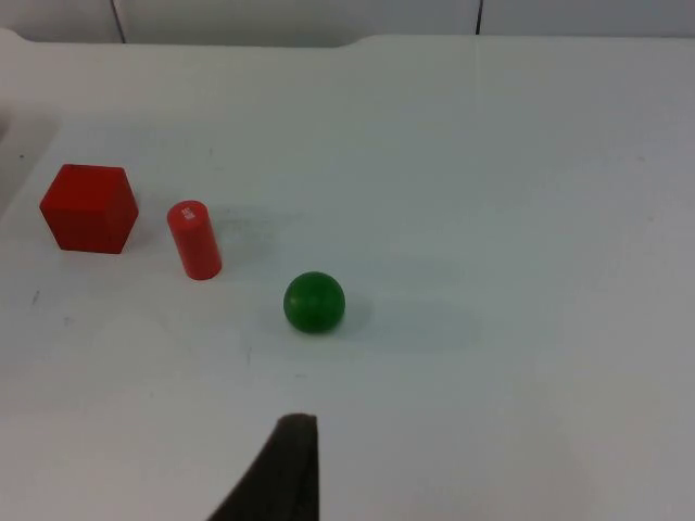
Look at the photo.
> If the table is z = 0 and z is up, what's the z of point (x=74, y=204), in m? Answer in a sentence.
Point (x=74, y=204) is 0.049 meters above the table.
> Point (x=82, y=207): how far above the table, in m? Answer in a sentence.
Measured up from the table, point (x=82, y=207) is at 0.049 meters.
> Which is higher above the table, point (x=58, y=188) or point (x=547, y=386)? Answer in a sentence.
Of point (x=58, y=188) and point (x=547, y=386), point (x=58, y=188) is higher.
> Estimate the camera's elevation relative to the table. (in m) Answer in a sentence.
The lens's height over the table is 0.385 meters.
